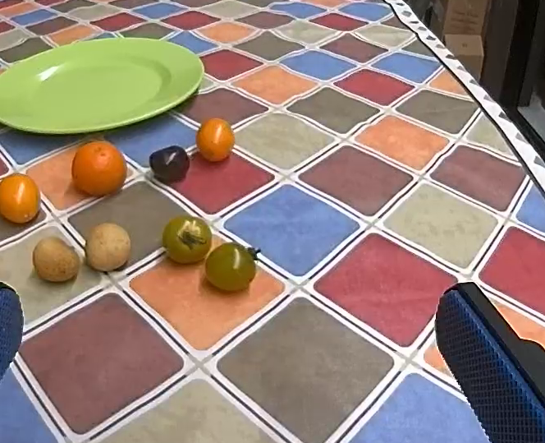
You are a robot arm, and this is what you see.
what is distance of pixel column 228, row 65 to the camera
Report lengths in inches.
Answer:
21.5 in
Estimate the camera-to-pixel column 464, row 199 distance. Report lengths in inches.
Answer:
14.4 in
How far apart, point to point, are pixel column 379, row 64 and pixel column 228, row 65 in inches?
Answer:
6.9 in
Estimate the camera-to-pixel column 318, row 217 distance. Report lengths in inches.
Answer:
13.6 in
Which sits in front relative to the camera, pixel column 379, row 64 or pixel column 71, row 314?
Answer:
pixel column 71, row 314
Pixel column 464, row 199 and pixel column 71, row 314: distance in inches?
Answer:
11.1 in
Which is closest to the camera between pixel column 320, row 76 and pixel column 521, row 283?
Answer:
pixel column 521, row 283
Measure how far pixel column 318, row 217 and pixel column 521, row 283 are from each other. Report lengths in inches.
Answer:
5.7 in
